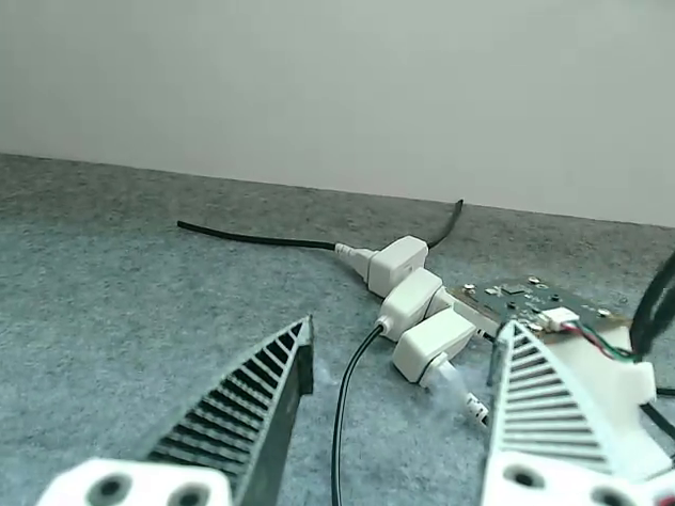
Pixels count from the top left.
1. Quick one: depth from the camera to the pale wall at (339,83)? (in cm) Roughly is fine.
42
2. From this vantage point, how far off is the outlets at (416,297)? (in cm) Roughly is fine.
30
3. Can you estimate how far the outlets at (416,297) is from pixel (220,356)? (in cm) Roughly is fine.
12
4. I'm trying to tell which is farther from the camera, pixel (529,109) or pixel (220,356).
pixel (529,109)
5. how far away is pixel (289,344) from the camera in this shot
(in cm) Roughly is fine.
11
